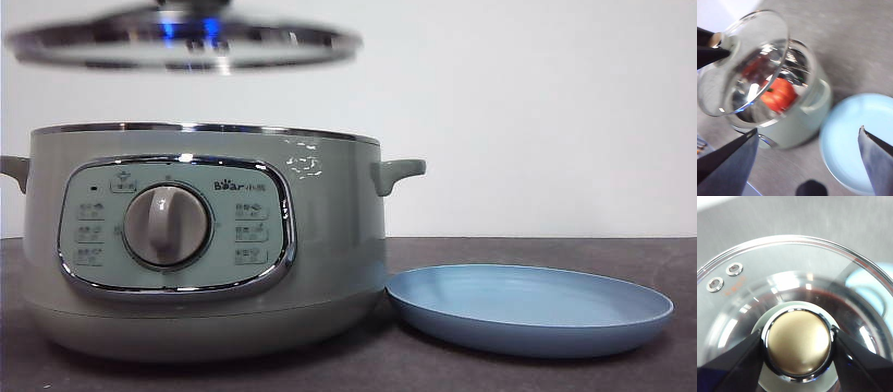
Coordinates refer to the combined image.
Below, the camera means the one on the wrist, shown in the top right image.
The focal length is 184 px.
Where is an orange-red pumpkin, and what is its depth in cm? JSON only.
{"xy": [779, 94], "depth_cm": 40.8}
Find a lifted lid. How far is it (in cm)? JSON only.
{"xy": [745, 61], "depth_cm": 43.7}
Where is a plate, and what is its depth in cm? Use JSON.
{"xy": [883, 122], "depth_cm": 38.8}
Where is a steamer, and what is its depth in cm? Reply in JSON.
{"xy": [797, 118], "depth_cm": 35.1}
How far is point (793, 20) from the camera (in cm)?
73.5
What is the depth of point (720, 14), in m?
1.25
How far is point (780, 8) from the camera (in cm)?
83.4
